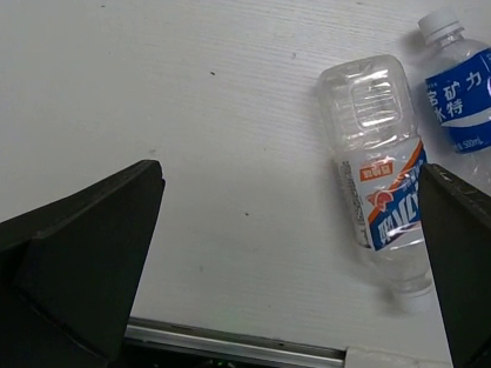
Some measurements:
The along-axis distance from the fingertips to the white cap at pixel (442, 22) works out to 209 mm.
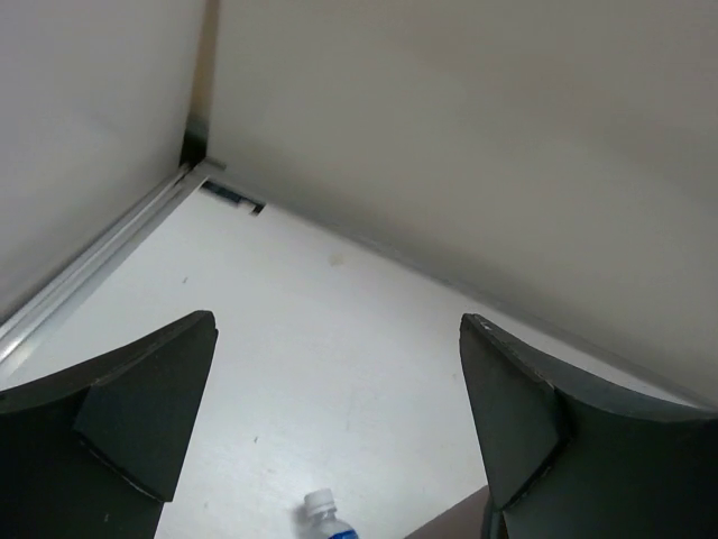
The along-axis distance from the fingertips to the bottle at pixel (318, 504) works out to 20 mm.
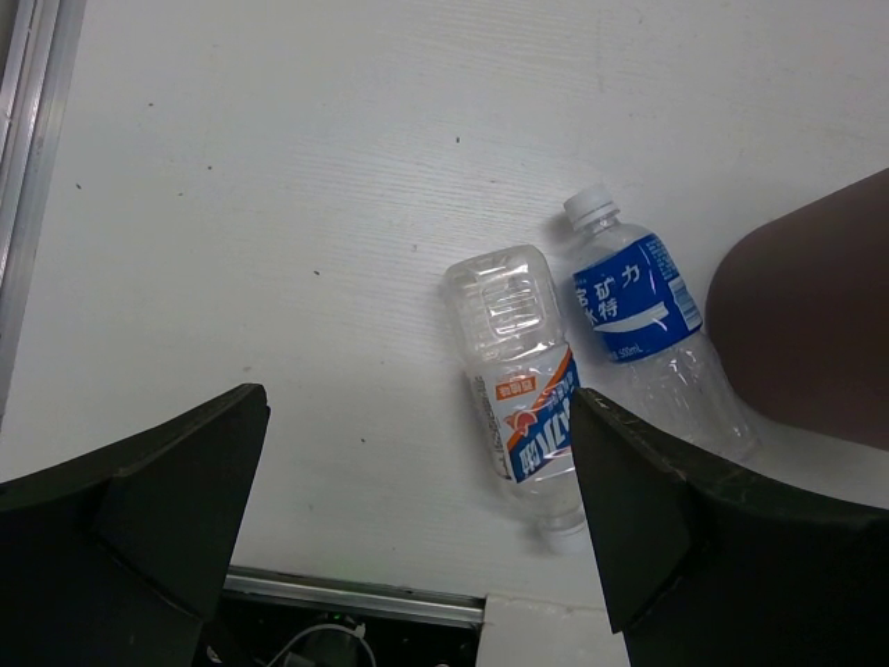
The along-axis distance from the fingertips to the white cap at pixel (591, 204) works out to 208 mm.
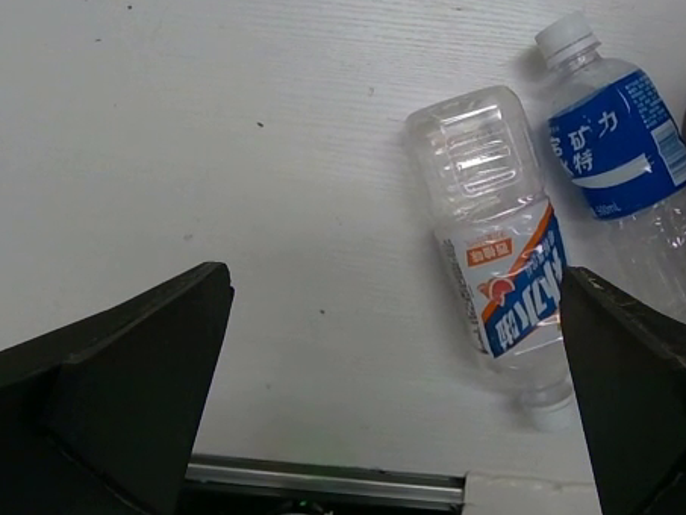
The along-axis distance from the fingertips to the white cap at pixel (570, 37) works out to 205 mm.
